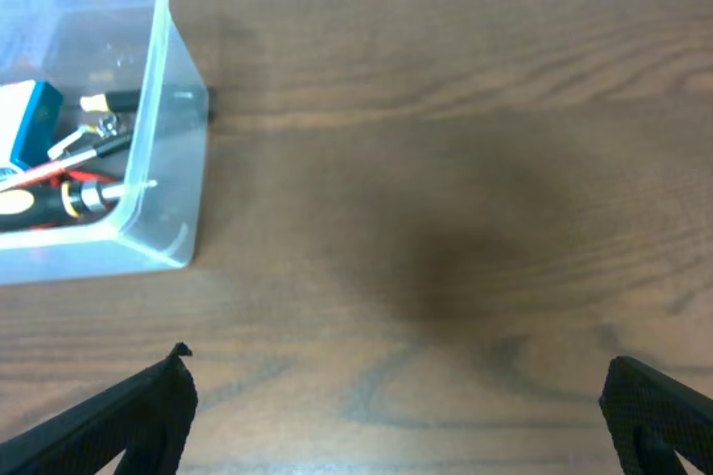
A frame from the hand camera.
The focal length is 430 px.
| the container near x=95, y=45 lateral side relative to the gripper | left |
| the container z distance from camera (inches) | 12.5 |
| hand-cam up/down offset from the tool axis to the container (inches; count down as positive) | -2.7 |
